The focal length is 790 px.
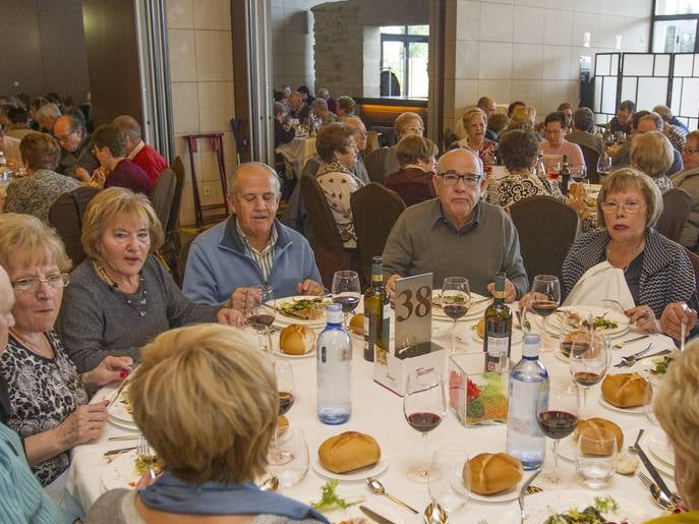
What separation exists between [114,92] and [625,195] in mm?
6422

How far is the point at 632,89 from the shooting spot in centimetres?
1346

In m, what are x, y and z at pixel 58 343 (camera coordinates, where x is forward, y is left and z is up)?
(2.52, 0.89, -0.26)

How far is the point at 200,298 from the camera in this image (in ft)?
11.2

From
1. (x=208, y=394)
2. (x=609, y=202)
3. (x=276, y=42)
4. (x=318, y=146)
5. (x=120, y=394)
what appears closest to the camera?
(x=208, y=394)

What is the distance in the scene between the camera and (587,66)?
13457 millimetres

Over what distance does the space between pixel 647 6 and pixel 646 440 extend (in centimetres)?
1394

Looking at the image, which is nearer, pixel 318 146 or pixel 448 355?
pixel 448 355

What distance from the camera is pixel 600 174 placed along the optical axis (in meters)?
7.39

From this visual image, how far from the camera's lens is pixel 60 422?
2249 millimetres

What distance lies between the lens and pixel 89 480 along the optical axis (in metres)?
1.86

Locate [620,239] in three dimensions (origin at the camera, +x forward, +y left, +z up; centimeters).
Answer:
(317, -110, 9)

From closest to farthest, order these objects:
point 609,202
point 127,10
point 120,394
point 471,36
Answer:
point 120,394 → point 609,202 → point 127,10 → point 471,36

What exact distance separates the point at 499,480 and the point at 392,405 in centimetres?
58

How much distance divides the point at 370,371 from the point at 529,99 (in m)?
10.9

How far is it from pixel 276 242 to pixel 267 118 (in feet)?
18.1

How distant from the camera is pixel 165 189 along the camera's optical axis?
574 centimetres

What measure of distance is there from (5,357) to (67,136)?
517 centimetres

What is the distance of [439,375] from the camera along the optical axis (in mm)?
1972

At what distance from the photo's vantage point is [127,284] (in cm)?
296

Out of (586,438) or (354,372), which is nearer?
(586,438)

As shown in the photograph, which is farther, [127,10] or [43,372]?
[127,10]

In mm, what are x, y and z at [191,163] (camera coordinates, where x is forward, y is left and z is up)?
(8675, 1650, 1028)
